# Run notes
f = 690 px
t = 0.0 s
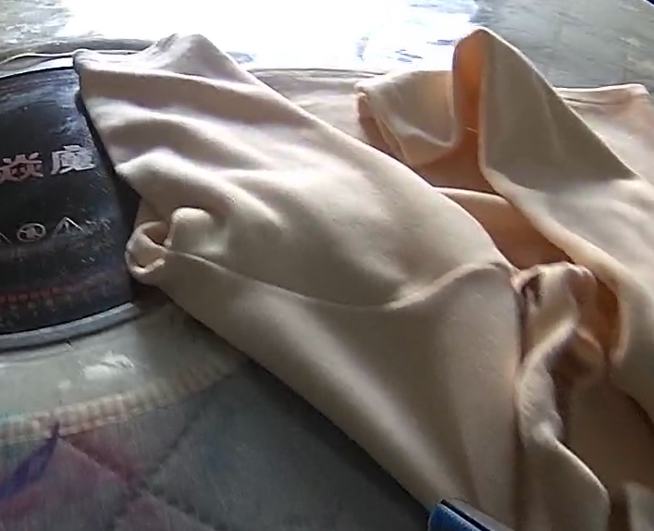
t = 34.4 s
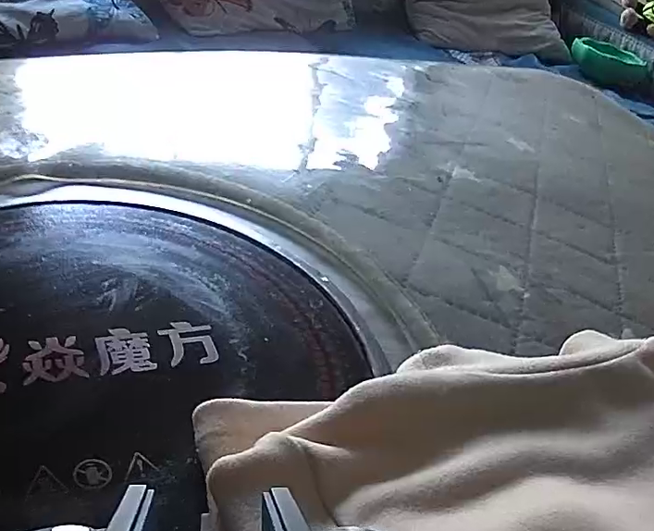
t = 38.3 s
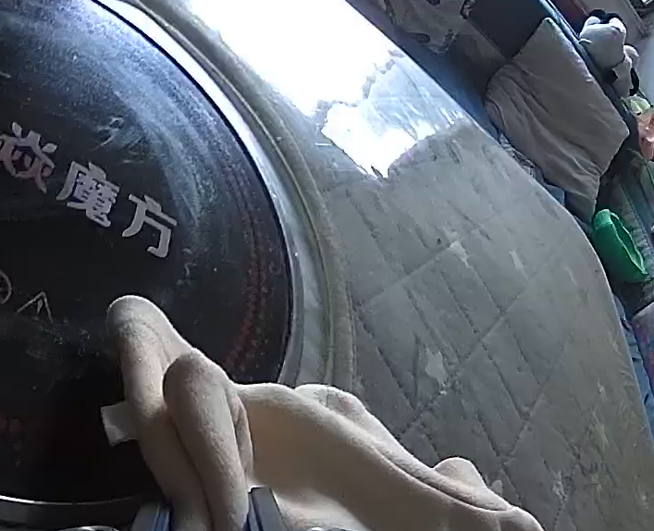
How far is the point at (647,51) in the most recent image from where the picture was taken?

Roughly 115.9 inches.

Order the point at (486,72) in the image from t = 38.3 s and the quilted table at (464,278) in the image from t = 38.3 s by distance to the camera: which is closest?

The quilted table at (464,278) in the image from t = 38.3 s.

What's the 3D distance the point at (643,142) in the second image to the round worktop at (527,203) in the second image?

Roughly 10.5 inches.

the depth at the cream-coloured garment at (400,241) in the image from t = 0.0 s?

Roughly 8.9 inches.

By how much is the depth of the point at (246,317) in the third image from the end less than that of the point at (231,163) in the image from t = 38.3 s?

3.5 inches.

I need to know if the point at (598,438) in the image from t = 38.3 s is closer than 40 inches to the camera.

Yes.

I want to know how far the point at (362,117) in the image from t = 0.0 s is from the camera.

Roughly 13.1 inches.

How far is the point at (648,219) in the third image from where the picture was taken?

Roughly 94.1 inches.

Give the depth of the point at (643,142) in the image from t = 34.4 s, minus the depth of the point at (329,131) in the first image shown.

12.4 inches.

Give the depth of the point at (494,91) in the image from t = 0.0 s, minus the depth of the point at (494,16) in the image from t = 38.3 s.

-72.2 inches.

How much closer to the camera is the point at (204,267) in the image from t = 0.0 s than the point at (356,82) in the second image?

13.3 inches.

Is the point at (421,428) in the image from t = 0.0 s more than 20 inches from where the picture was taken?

No.

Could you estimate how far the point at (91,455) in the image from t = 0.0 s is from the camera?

Roughly 7.2 inches.

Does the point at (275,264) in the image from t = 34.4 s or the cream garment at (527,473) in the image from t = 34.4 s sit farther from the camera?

The point at (275,264) in the image from t = 34.4 s.

